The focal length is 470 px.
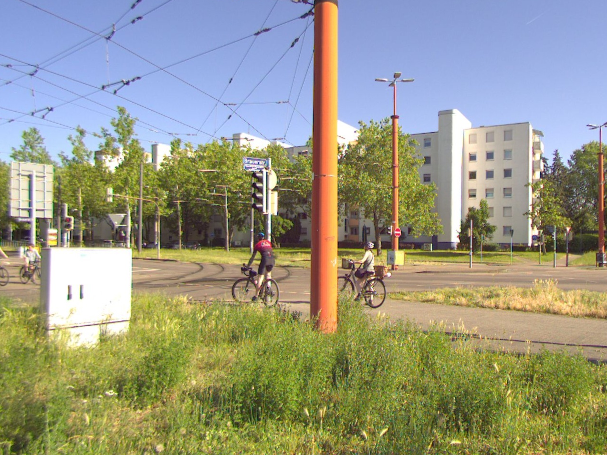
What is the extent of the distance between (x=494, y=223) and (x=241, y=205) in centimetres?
3934

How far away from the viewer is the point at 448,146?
6905cm

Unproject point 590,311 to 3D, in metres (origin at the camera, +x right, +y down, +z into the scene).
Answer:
(6.39, 1.79, 9.87)

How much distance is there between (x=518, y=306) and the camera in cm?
1078

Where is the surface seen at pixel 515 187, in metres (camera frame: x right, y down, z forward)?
(31.56, -5.75, 67.33)

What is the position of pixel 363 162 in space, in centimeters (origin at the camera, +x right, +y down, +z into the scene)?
(719, -736, 5496)

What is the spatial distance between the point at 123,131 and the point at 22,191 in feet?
52.9

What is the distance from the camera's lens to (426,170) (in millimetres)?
75183

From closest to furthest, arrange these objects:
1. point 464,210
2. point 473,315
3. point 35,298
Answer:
point 35,298
point 473,315
point 464,210

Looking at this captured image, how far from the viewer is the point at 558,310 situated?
10.3 metres

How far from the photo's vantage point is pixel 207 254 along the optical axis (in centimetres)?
4469

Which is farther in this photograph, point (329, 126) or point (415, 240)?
point (415, 240)

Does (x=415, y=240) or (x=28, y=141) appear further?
(x=415, y=240)

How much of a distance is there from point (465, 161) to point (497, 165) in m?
4.88

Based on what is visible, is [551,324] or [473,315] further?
[473,315]

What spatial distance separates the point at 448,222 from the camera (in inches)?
2704

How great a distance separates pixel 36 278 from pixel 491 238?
69931mm

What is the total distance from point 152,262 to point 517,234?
53.2 meters

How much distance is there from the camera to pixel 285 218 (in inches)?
2993

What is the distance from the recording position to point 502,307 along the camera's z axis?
10821mm

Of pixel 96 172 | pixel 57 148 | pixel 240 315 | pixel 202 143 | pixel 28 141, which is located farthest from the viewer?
pixel 202 143

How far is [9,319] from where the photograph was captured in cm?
663

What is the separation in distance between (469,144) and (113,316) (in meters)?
71.4
